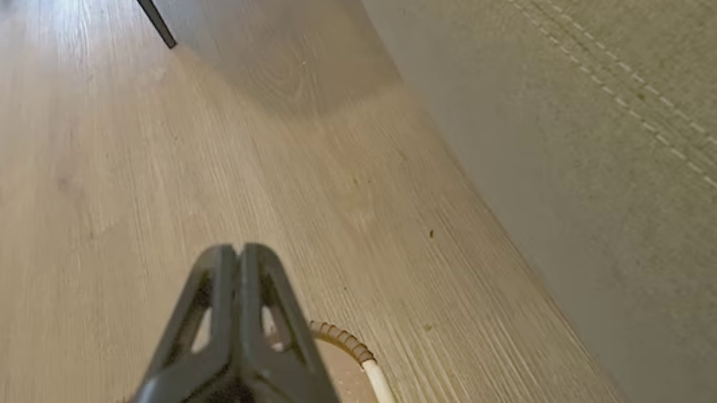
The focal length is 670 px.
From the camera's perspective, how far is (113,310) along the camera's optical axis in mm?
772

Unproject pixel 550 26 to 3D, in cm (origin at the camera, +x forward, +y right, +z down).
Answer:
(26.0, 7.0, -6.5)

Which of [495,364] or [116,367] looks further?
[116,367]

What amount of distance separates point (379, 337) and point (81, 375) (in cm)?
36.4

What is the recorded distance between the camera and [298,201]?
74.0 cm

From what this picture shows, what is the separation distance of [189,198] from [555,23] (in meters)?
0.64

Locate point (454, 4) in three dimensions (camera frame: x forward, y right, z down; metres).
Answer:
(0.317, 0.044, -0.091)

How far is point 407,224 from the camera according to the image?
662 millimetres

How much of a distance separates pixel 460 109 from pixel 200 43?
74.0 centimetres

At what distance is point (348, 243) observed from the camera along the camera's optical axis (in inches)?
26.81

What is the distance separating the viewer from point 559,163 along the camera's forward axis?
0.29 meters

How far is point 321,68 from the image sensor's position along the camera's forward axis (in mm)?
853

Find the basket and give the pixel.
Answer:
(369, 367)

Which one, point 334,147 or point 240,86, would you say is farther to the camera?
point 240,86

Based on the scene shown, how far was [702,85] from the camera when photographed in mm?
215

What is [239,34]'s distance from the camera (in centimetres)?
98.6

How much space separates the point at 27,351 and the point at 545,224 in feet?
2.29

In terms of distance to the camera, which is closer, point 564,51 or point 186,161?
point 564,51
